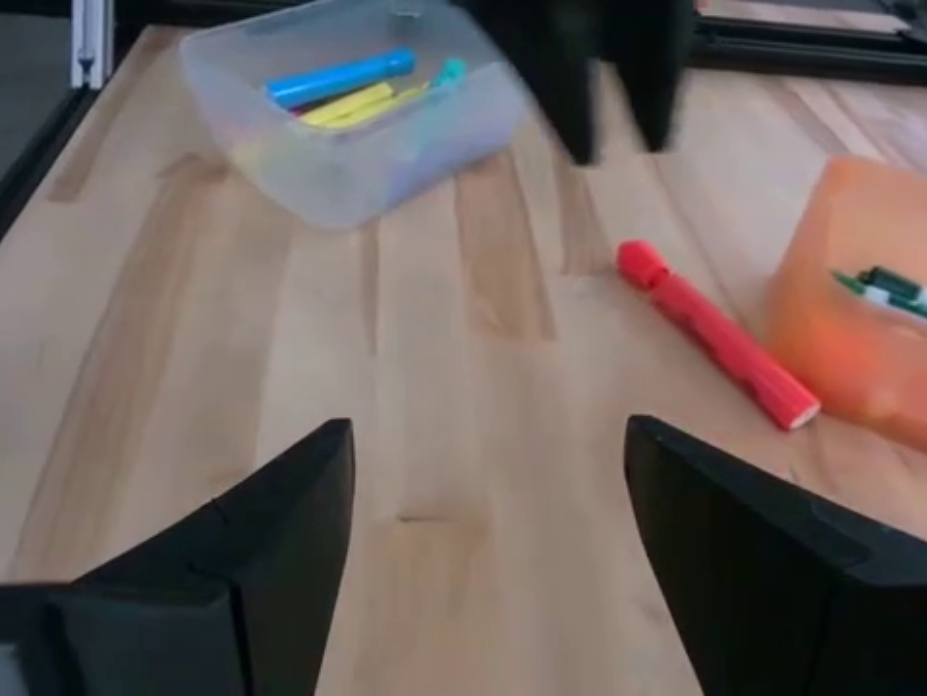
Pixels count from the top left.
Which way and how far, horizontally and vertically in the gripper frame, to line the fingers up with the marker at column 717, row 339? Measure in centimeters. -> right 11.8 / down 4.5
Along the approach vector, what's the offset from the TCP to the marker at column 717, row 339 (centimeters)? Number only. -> 18.3
